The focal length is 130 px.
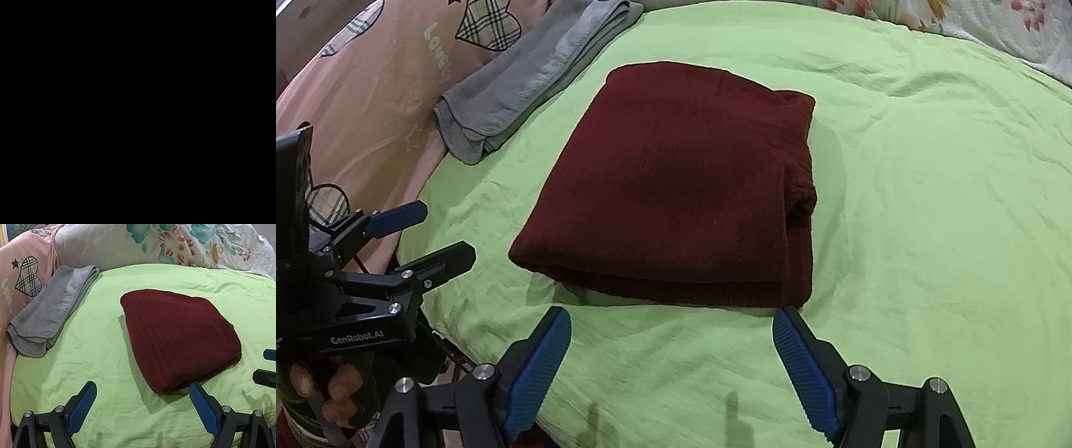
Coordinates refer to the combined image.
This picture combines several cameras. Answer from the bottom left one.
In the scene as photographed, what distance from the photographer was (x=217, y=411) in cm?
6.1

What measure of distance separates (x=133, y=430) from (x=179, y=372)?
0.128 meters

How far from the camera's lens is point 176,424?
6.60 inches

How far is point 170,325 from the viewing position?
230mm

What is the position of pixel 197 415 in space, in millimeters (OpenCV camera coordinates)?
(103, 138, 171)

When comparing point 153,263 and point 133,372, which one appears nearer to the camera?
point 133,372

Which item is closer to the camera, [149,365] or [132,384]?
[149,365]

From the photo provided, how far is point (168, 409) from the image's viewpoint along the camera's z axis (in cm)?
18.8

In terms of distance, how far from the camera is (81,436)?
0.547ft

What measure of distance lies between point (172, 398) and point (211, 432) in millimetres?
155

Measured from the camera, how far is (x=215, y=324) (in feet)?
0.773

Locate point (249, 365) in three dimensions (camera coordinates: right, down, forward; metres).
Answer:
(0.269, 0.062, 0.211)

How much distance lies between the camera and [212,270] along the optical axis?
50.9 centimetres

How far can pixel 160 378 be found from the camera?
0.172m

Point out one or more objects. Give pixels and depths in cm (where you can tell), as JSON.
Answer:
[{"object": "folded grey towel", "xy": [48, 312], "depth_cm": 37.2}, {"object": "floral quilt", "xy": [176, 238]}, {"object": "light green sheet", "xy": [104, 366], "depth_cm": 26.5}, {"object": "dark red knitted garment", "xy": [178, 339], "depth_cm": 20.8}]

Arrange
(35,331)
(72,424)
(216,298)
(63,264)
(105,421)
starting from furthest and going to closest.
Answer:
1. (63,264)
2. (216,298)
3. (35,331)
4. (105,421)
5. (72,424)

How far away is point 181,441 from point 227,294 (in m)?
0.525

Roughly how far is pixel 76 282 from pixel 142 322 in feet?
1.364
